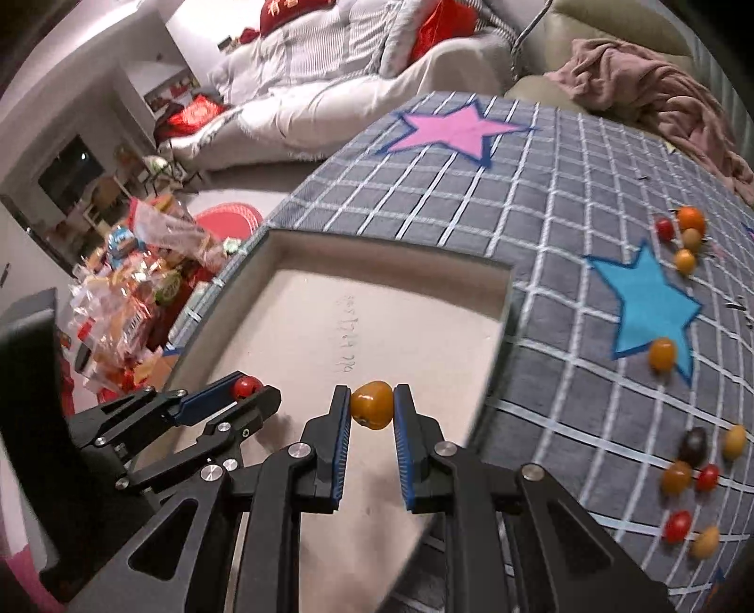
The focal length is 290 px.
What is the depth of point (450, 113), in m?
0.354
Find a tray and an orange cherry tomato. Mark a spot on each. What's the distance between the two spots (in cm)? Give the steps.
Tray: at (377, 245), depth ≈ 19.8 cm
Orange cherry tomato: at (372, 410), depth ≈ 11.8 cm
Gap across the image ≈ 9.0 cm
Depth gap = 19.8 - 11.8 = 8.0 cm
Straight-line distance = √(gap across the image² + depth gap²) = √(9.0² + 8.0²) = 12.0 cm
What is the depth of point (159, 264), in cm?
56.6
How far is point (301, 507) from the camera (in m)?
0.066
